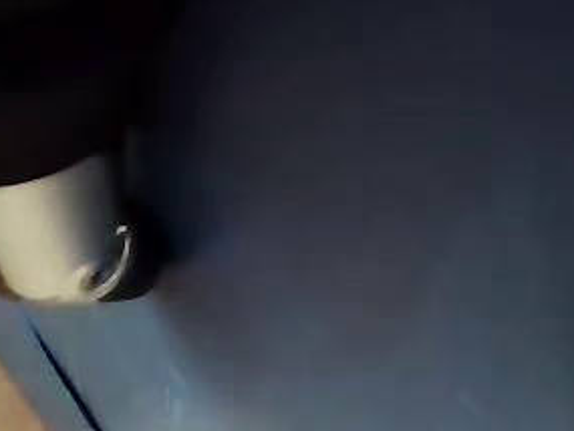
- range to the surface at (234,208) (centimetres): 8
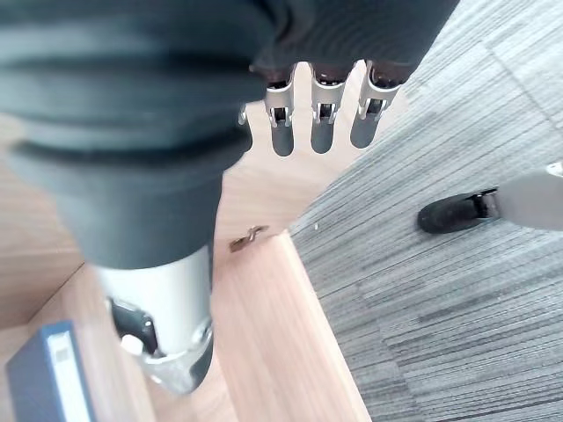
- range to the surface at (144,279) (centimetres): 9
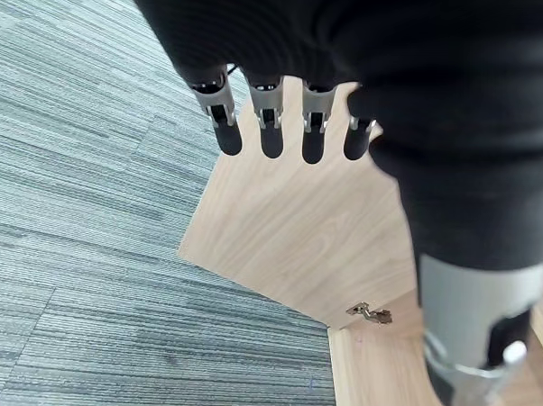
- range to the surface at (307,342) (centimetres): 56
